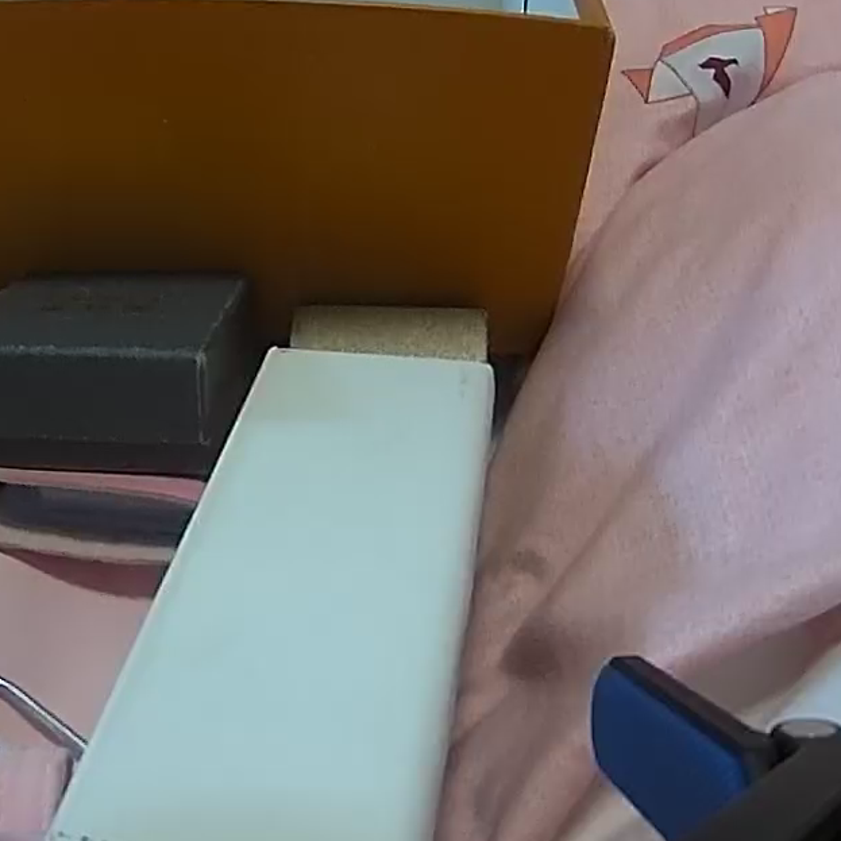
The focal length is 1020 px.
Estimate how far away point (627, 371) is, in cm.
27.2
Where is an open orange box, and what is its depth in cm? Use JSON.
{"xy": [124, 147], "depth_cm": 28.3}
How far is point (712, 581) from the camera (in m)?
0.213
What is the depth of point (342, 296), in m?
0.316
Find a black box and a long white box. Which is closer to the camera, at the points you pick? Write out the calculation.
Black box: at (84, 365), depth ~ 25.5 cm
Long white box: at (313, 594), depth ~ 19.0 cm
Compare the depths: 19.0 < 25.5
Closer to the camera: long white box
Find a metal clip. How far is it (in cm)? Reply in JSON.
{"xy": [18, 716], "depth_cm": 23.1}
